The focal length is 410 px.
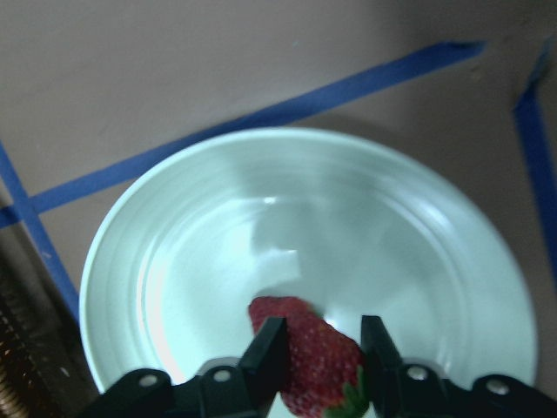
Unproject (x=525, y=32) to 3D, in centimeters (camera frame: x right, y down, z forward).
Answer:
(9.2, -6.8, 15.6)

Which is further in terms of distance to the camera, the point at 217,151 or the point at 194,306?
the point at 194,306

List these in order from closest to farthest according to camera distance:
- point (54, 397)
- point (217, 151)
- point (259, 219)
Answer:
point (217, 151) → point (259, 219) → point (54, 397)

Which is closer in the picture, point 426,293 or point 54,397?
point 426,293

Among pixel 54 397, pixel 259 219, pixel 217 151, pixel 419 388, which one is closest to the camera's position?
pixel 419 388

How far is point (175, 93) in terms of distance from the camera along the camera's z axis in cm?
18.0

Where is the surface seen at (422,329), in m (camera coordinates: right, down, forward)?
(0.063, 0.056, 0.188)

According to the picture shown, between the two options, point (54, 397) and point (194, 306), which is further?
point (54, 397)

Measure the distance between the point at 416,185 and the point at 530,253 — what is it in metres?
0.066

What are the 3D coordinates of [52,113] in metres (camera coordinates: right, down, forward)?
(-0.110, -0.045, 0.191)

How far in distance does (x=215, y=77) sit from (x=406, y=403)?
0.470 ft

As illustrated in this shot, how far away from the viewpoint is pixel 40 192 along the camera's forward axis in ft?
0.669

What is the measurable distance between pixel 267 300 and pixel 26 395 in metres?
0.127

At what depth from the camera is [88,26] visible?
0.580 feet

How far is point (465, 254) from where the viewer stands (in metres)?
0.170

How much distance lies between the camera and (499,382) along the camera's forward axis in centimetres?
10.1

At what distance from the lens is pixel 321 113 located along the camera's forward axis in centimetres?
17.5

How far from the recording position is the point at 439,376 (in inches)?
4.02

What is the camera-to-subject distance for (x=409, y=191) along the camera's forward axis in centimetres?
16.5

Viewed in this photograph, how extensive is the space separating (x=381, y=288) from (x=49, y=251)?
17.2 cm

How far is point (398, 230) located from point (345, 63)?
7.4 centimetres

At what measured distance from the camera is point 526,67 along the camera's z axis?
0.159 m
